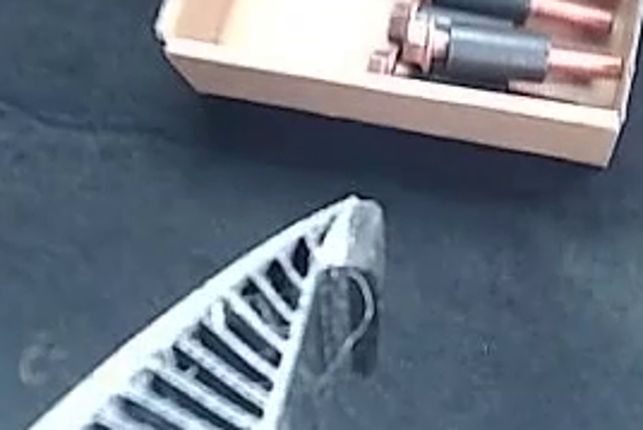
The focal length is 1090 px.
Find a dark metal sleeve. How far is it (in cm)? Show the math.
Pixel: (483, 54)
Edges: (449, 50), (549, 61)
Size in the image = √((549 − 449)² + (61 − 50)²) = 101 px
Actual size ≈ 3.4 cm
Distance = focal length × actual size ÷ size in the image = 1090 × 3.4 ÷ 101 = 36.7 cm
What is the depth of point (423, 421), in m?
0.340
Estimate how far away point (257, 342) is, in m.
0.104
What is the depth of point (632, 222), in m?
0.358
